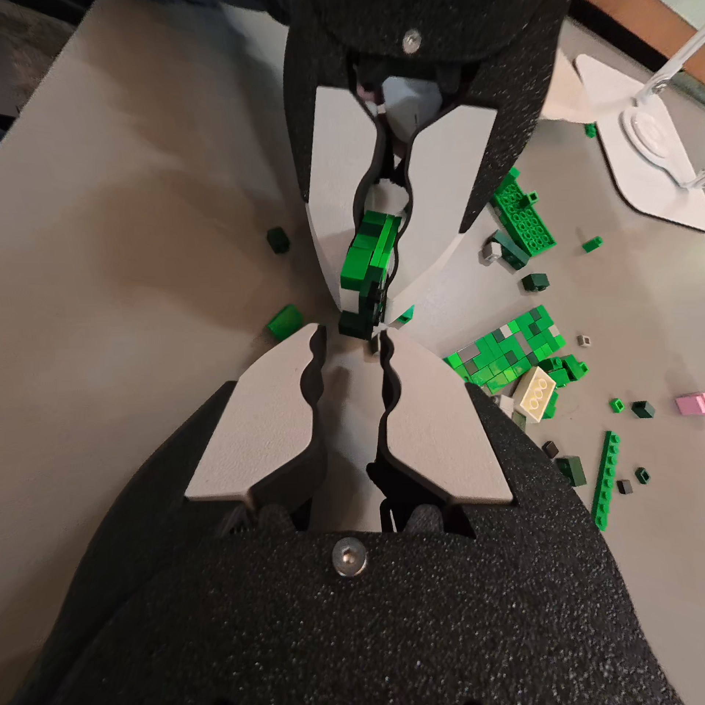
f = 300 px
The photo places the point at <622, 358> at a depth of 0.232 meters.
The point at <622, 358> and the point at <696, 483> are 0.102 meters apart.
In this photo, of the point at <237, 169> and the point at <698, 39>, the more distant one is the point at <698, 39>.
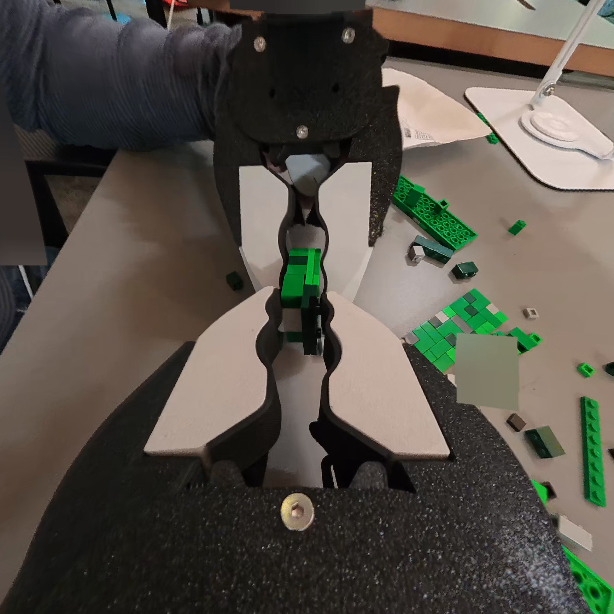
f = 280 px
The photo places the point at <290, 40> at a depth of 0.132 meters.
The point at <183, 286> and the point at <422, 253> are 0.187 meters apart.
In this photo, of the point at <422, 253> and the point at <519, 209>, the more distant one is the point at <519, 209>.
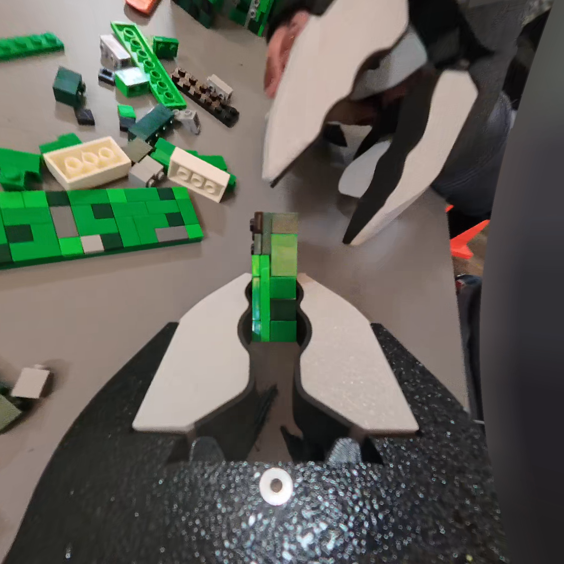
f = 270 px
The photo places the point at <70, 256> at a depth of 0.119 meters.
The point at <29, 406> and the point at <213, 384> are 0.082 meters apart.
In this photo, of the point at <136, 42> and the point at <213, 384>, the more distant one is the point at <136, 42>.
